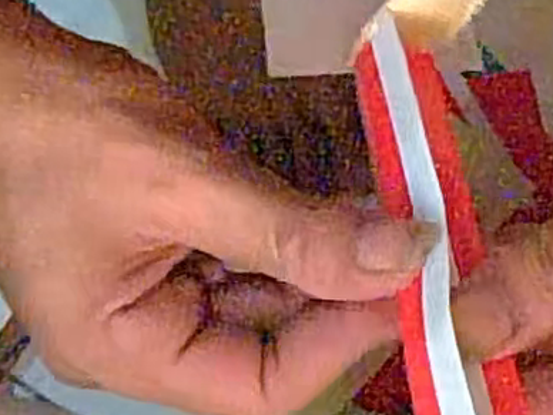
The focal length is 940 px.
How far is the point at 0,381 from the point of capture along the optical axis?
0.516 metres

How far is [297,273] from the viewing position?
0.219 m

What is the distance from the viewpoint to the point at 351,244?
0.708ft

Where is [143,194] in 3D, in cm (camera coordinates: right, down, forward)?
(-3.1, -0.3, 22.5)

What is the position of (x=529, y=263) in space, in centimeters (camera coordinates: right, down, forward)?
(5.5, 1.2, 20.0)

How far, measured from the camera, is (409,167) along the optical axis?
0.745 ft

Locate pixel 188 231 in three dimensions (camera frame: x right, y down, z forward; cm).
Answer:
(-2.0, 0.6, 22.7)

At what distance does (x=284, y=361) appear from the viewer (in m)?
0.226

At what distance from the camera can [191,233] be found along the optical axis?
0.227m

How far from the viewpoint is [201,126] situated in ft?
0.756

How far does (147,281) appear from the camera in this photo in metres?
0.227

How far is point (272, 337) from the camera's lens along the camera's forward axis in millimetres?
230
